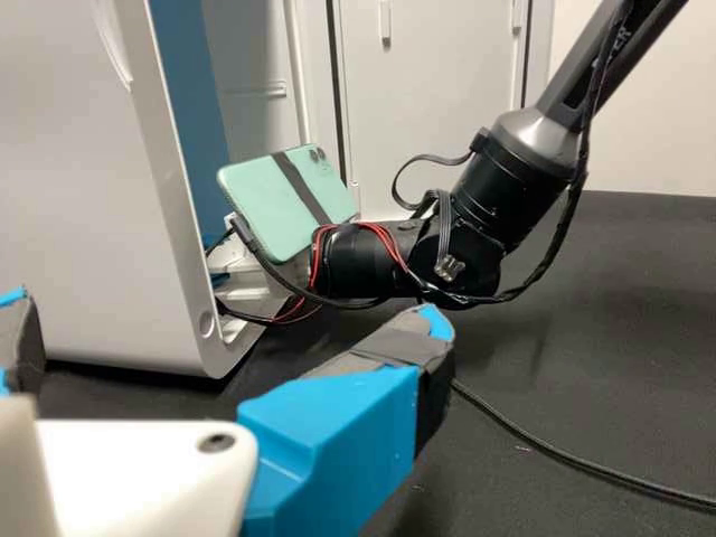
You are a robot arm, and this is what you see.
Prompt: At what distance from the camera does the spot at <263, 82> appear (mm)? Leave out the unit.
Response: 367

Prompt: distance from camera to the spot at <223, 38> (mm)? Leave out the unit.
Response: 363

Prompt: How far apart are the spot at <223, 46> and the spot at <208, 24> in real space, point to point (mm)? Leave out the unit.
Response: 17

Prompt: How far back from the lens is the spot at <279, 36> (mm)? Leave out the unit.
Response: 352

